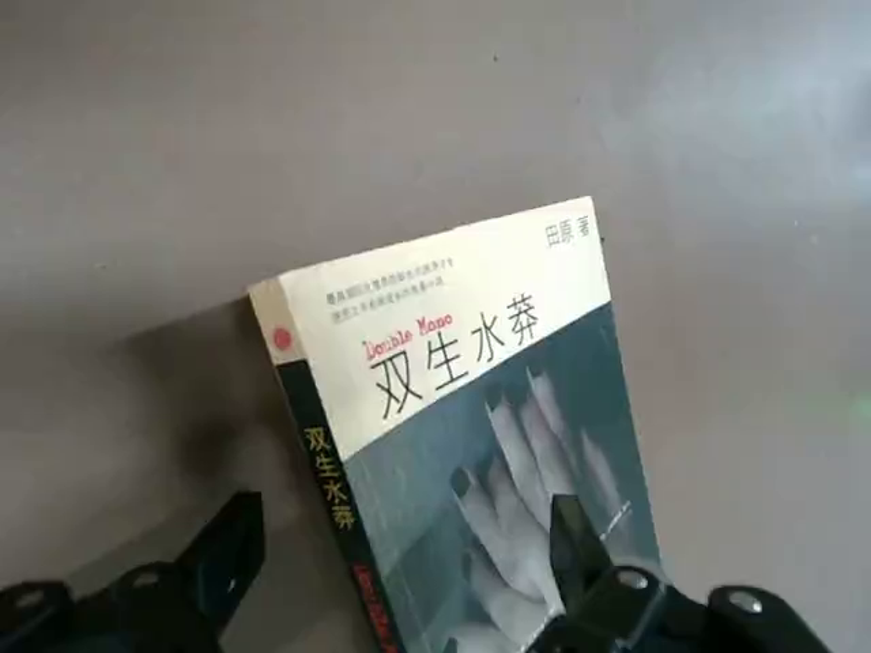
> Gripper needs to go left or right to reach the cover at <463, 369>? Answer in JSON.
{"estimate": "right"}
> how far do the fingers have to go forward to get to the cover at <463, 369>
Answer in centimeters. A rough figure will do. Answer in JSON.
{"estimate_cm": 2}
